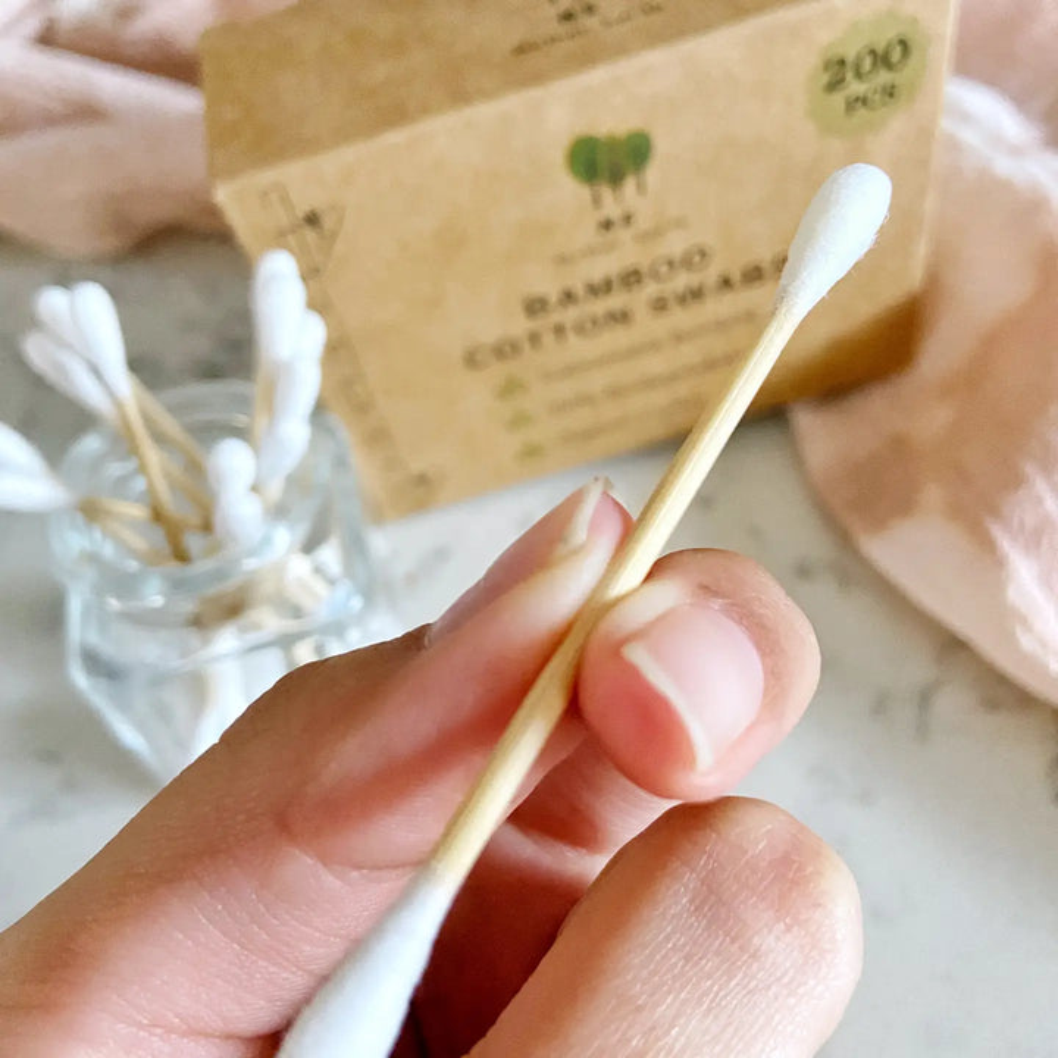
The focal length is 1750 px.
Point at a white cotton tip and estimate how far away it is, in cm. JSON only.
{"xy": [833, 235], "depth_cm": 12.5}
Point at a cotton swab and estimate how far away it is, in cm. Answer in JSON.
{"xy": [426, 900], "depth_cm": 11.0}
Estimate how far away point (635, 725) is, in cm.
12.8
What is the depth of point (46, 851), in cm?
18.3
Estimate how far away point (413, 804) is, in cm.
13.2
